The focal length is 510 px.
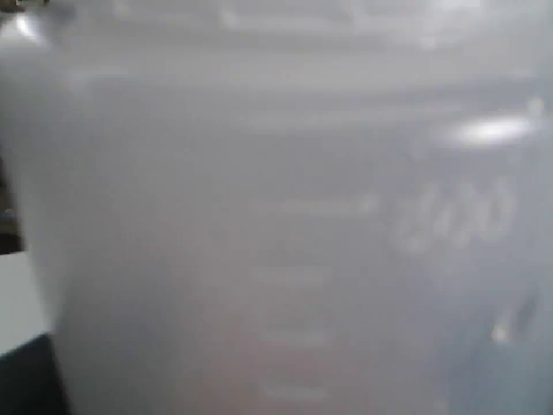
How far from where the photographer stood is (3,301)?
0.633 metres

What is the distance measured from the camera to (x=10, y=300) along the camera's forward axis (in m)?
0.638

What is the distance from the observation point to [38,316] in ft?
2.033

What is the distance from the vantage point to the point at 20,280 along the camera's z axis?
2.221 feet
